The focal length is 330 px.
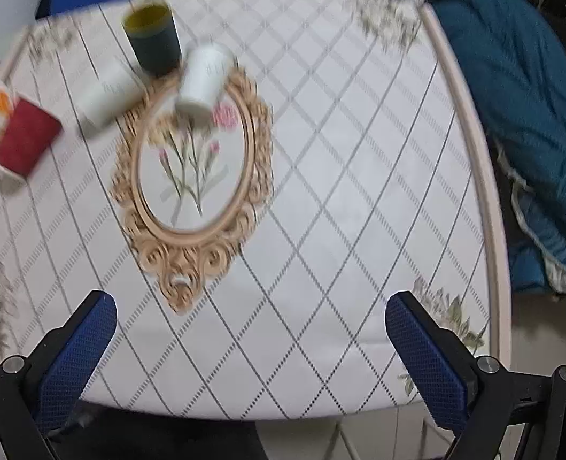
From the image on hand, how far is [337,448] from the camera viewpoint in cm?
98.3

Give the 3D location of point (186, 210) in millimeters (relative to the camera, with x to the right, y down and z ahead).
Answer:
(-121, -24, 401)

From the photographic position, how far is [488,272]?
0.402 m

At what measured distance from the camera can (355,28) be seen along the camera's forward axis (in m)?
0.497

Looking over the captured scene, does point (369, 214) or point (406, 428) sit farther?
point (406, 428)

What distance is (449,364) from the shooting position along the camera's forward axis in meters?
0.073

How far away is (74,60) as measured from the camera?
1.456 feet

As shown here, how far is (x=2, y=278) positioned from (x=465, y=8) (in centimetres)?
184.8

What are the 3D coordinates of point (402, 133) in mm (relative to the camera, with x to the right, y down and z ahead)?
(180, -138, 454)

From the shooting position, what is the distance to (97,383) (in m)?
0.329

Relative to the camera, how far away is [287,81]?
45.8 centimetres

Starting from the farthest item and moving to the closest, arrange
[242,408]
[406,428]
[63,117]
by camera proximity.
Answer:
[406,428], [63,117], [242,408]

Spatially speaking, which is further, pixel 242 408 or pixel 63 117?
pixel 63 117

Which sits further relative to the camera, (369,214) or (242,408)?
(369,214)

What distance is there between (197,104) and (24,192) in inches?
11.79

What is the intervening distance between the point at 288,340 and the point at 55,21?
75.4 centimetres

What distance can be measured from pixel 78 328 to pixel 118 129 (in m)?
0.418

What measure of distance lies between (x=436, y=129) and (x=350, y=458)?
111.1 cm

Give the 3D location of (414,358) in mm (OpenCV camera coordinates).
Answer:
(41, 40, 91)

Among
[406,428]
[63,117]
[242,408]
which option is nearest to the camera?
[242,408]

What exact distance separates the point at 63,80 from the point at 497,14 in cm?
173.4

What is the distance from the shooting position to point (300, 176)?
42.5 centimetres

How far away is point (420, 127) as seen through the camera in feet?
1.507
